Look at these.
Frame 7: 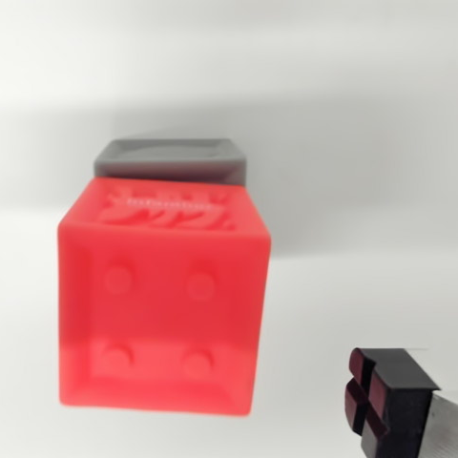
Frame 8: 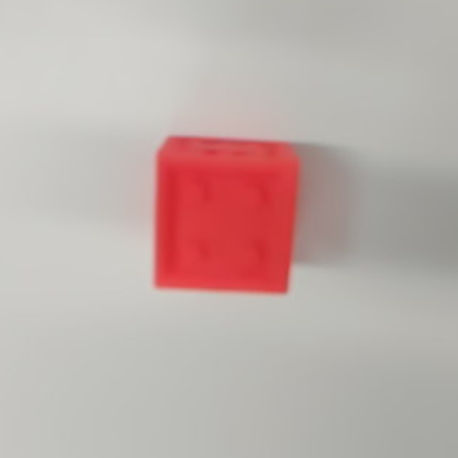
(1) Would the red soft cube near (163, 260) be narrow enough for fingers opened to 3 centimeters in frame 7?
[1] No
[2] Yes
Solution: 1
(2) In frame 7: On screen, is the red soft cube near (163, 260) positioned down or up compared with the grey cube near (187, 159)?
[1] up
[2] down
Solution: 2
